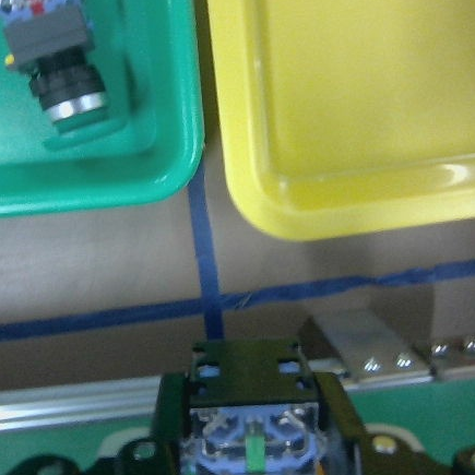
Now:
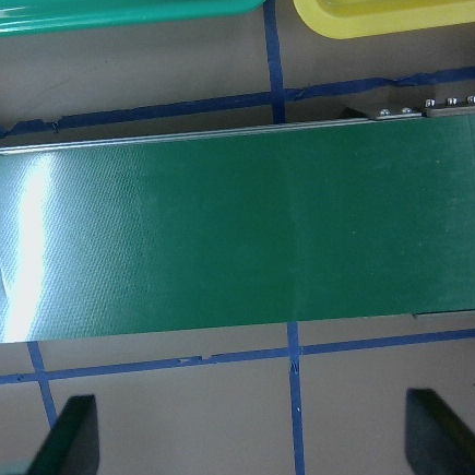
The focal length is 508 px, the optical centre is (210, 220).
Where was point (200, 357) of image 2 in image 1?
out of view
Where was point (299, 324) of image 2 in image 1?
out of view
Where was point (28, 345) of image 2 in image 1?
out of view
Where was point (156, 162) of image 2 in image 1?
[5, 459]
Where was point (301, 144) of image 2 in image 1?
hidden
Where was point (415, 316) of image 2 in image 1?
out of view
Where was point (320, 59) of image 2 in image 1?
[271, 253]
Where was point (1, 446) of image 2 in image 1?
out of view
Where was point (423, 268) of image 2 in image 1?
out of view
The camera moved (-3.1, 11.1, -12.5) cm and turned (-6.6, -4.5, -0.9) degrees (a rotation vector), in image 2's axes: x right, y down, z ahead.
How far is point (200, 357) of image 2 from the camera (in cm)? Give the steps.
Same point in image 1: out of view, so can't triangulate
Depth ≈ 48.5 cm
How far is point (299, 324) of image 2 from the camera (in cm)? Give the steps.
Same point in image 1: out of view, so can't triangulate
Depth ≈ 47.3 cm
